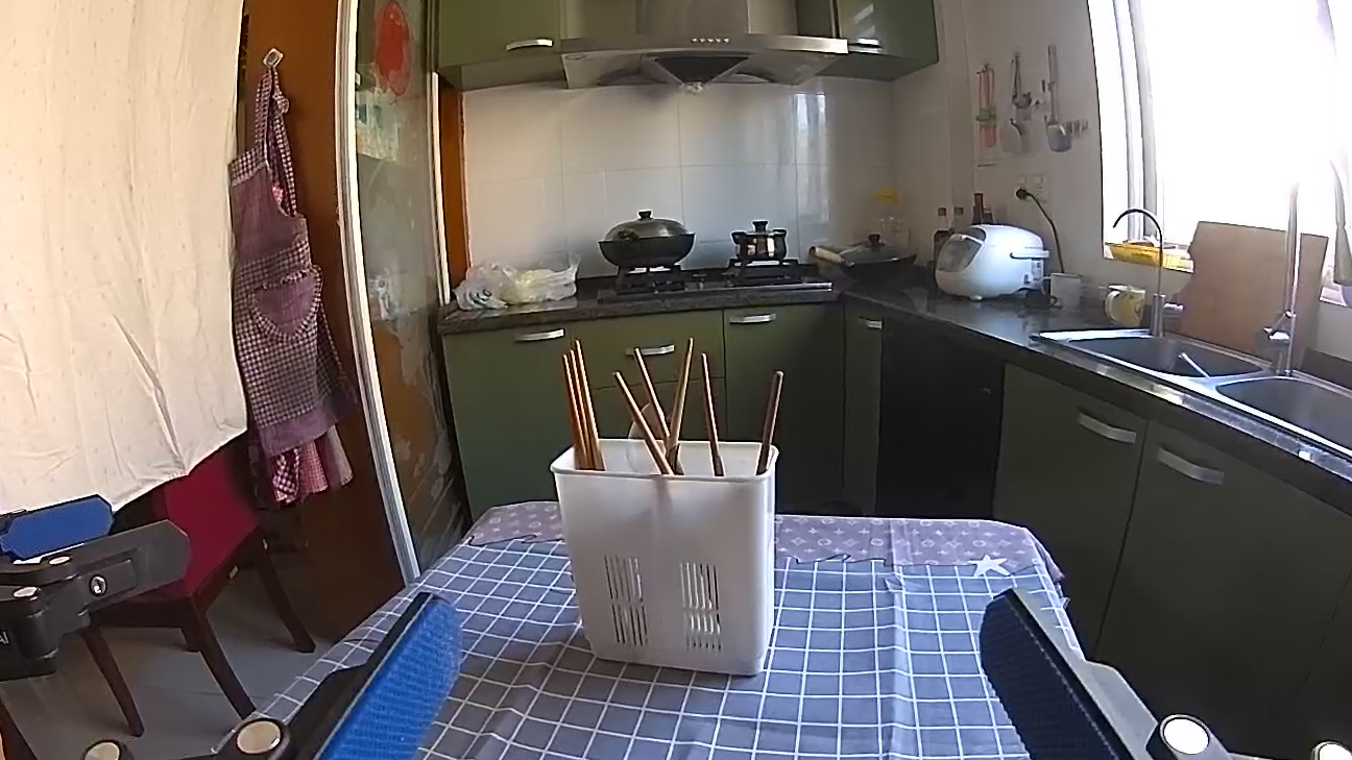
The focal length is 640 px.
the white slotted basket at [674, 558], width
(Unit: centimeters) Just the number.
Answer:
14.1
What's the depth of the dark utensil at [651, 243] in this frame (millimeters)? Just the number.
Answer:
2021
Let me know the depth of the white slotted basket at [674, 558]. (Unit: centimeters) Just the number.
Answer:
41.3
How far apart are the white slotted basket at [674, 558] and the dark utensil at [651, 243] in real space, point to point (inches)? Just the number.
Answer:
69.0
